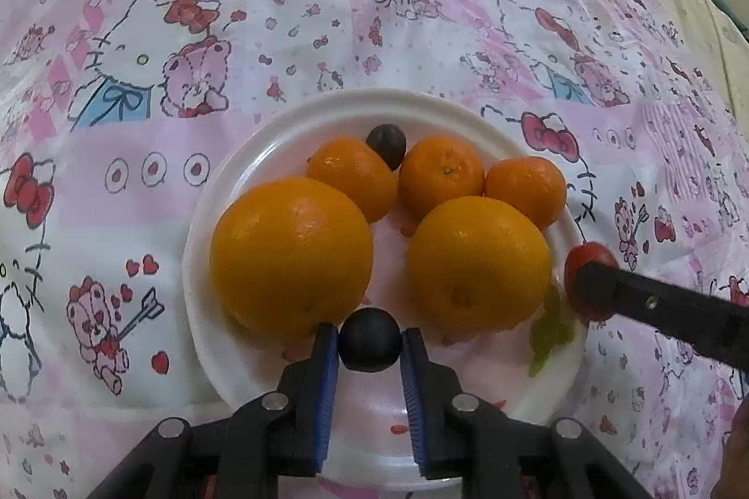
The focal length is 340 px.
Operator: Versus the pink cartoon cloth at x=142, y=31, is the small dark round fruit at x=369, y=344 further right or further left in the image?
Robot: Right
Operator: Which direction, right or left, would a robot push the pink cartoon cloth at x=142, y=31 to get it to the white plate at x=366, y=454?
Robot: Right
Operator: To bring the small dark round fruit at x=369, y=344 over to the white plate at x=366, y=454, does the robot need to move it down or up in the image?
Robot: Down
